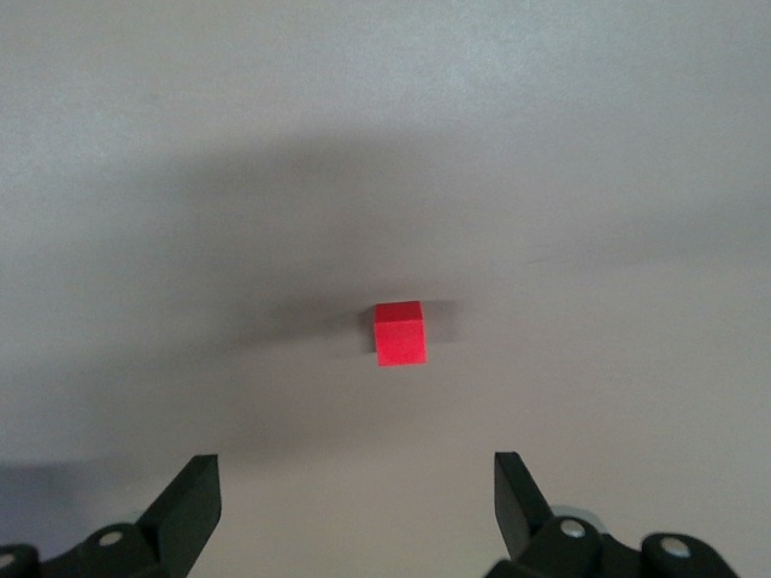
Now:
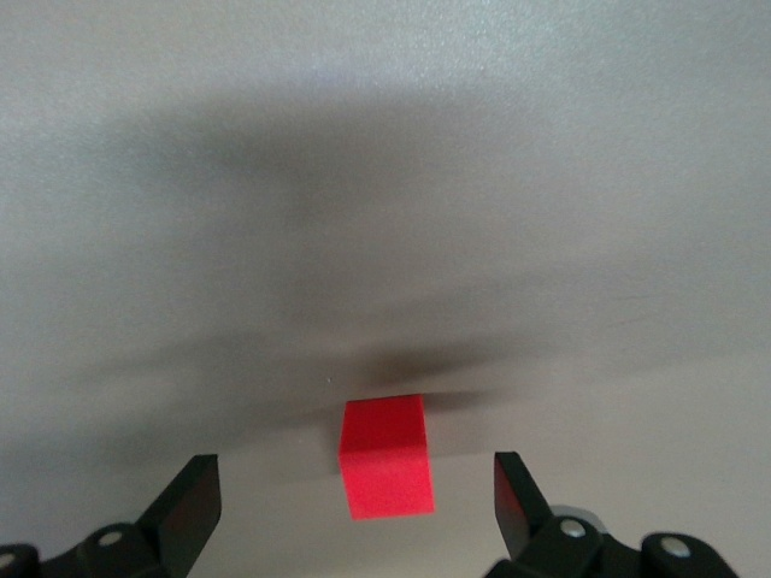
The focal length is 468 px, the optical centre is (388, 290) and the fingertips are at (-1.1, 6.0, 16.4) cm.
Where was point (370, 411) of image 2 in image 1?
[389, 306]
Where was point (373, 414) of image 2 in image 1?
[391, 306]
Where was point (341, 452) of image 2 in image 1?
[375, 321]
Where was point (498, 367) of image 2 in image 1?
[465, 285]
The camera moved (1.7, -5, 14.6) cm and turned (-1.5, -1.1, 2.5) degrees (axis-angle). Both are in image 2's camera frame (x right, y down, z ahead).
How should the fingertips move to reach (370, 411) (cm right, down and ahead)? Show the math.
Match in image 1: (389, 306)
Lens distortion: small
With the camera's turn undone = (389, 306) rotated by (1.5, 1.1, -2.5) degrees = (398, 293)
Disparity in y = 293 - 411 = -118 px
Pixels from centre = 293 - 290 = 3 px
Depth = (focal length · move down - pixels from centre · move ahead) / disparity = (468 · (-5) - 3 · 14.6) / (-118) = (-2340 - 43.8) / (-118) = -2383.8 / (-118) = 20.2 cm
Right of the camera = (x - centre x) · depth / focal length = (370 - 388) · 20.2 / 468 = -0.8 cm
Down from the camera = (y - centre y) · depth / focal length = (411 - 290) · 20.2 / 468 = 5.2 cm
From the fingertips = (right, down, depth) - fingertips = (-0.8, 5.2, 20.2) - (-1.1, 6.0, 16.4) = (0.3, -0.8, 3.8) cm
Between the fingers? no
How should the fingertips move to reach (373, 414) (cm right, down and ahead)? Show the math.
Match in image 1: (391, 306)
Lens distortion: small
With the camera's turn undone = (391, 306) rotated by (1.5, 1.1, -2.5) degrees = (400, 293)
Disparity in y = 293 - 414 = -121 px
Pixels from centre = 293 - 290 = 3 px
Depth = (focal length · move down - pixels from centre · move ahead) / disparity = (468 · (-5) - 3 · 14.6) / (-121) = (-2340 - 43.8) / (-121) = -2383.8 / (-121) = 19.7 cm
Right of the camera = (x - centre x) · depth / focal length = (373 - 388) · 19.7 / 468 = -0.6 cm
Down from the camera = (y - centre y) · depth / focal length = (414 - 290) · 19.7 / 468 = 5.2 cm
From the fingertips = (right, down, depth) - fingertips = (-0.6, 5.2, 19.7) - (-1.1, 6.0, 16.4) = (0.5, -0.8, 3.3) cm
Between the fingers? no
